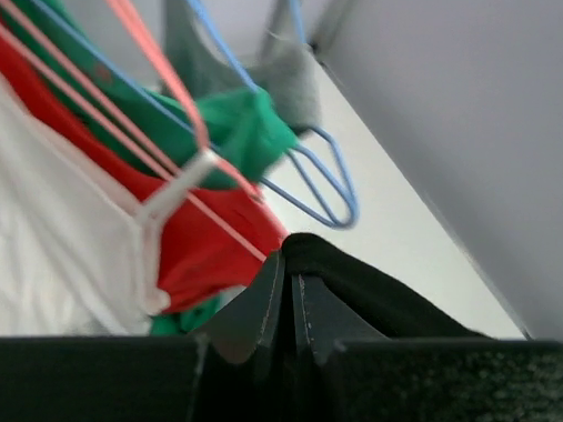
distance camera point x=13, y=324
About 0.394 m.

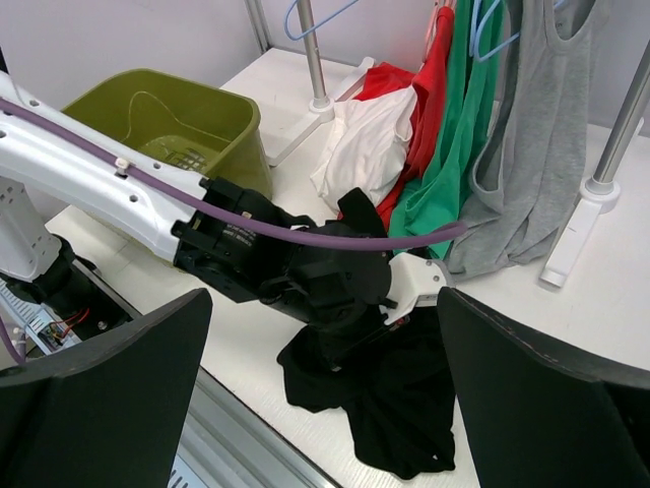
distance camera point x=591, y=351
About 0.471 m.

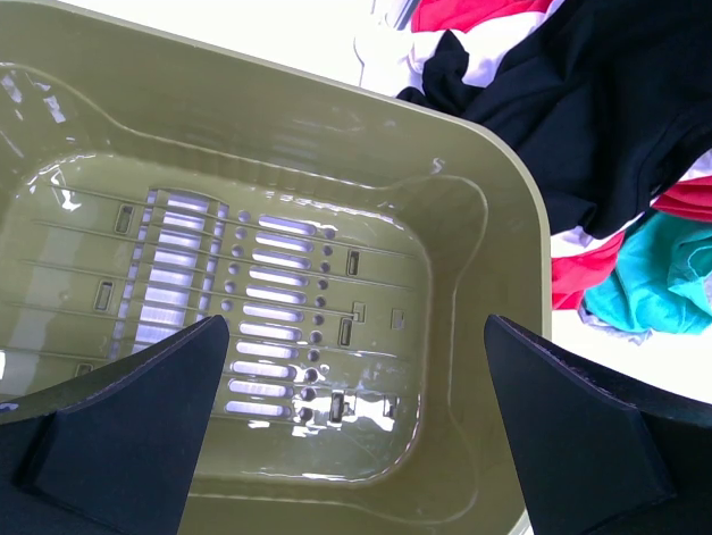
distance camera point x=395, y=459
About 0.375 m.

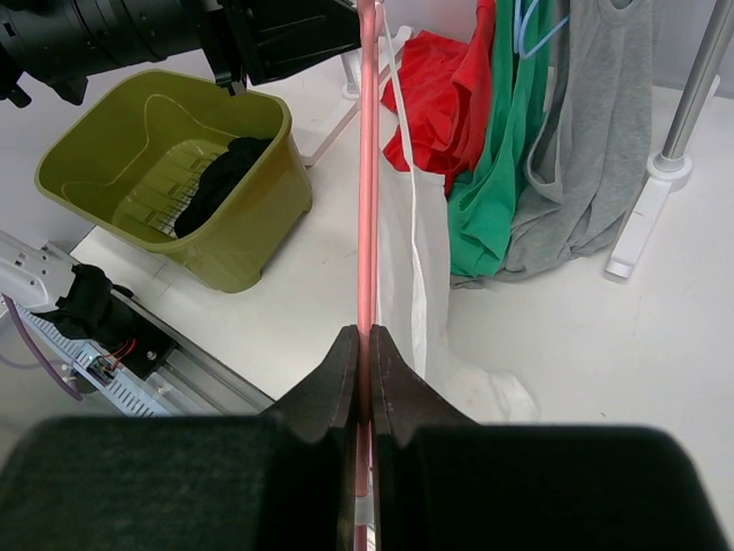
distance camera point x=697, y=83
About 0.483 m.

